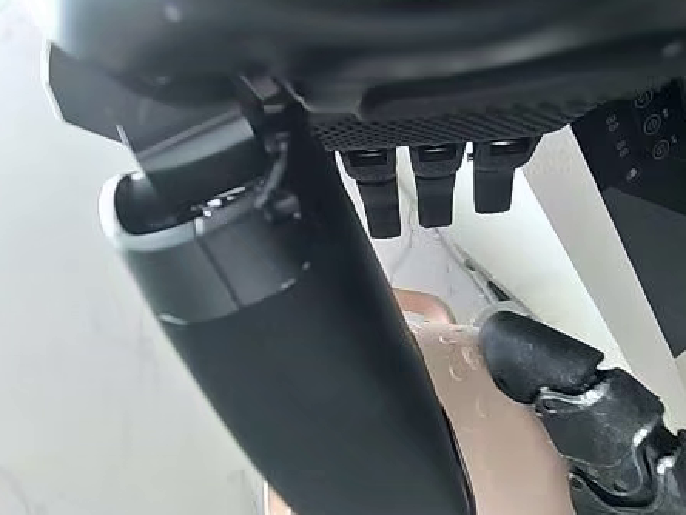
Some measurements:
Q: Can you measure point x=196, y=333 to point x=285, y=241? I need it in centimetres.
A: 2.0 centimetres.
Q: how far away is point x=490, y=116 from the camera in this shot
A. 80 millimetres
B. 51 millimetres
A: A
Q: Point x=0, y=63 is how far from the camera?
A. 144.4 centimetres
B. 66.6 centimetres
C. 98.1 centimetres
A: B
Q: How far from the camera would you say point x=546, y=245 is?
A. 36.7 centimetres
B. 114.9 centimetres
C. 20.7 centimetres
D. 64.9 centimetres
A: A
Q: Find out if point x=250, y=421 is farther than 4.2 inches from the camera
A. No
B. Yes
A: A
